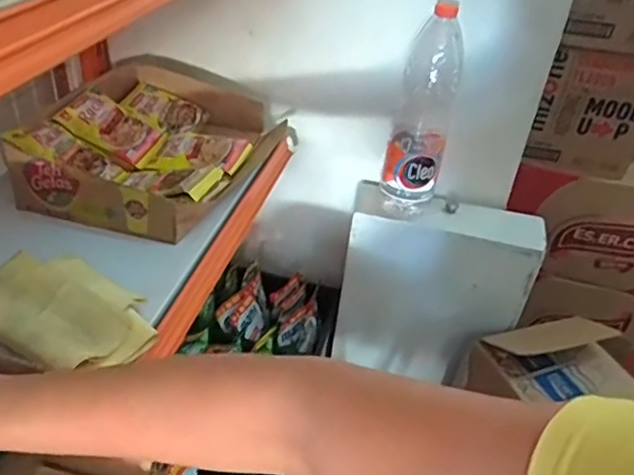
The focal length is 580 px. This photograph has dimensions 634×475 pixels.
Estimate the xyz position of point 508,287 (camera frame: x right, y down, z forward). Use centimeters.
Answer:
(32.1, 8.3, 99.0)

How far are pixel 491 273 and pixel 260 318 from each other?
0.432 metres

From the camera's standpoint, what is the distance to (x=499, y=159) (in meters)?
0.972

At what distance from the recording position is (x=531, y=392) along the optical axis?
913mm

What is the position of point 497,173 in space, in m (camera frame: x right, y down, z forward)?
(0.304, -0.108, 0.992)

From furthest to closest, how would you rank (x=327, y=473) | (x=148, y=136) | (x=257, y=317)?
(x=257, y=317), (x=148, y=136), (x=327, y=473)

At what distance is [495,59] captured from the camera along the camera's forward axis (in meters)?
0.872

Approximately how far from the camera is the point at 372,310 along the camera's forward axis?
3.540 ft

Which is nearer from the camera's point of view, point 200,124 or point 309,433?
point 309,433

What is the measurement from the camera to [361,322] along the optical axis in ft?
3.614

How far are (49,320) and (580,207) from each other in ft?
3.164

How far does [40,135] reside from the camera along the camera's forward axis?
75.9 cm

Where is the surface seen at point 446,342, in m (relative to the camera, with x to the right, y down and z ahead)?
(0.238, 0.194, 1.078)

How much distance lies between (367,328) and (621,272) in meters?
0.542

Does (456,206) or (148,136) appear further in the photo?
(456,206)

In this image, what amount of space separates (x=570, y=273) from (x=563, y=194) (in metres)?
0.206

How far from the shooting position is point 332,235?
1.151m

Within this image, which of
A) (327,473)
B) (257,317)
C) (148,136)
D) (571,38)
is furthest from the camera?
(257,317)

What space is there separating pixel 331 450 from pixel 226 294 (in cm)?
87.7

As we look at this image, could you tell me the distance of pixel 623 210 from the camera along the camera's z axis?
111.3 cm

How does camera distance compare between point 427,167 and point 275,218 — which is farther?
point 275,218

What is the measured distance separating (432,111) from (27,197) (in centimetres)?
60.3

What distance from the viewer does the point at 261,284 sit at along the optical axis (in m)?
1.186
